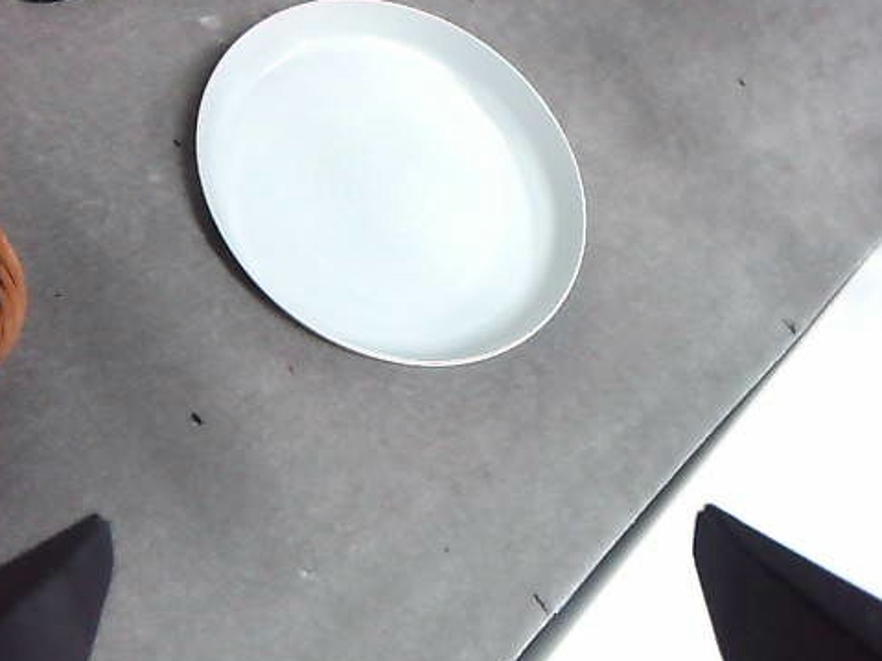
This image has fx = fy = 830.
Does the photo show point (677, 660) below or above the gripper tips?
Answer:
Below.
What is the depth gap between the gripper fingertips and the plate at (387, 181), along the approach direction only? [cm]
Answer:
28.7 cm.
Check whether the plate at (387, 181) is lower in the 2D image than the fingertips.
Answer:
No.
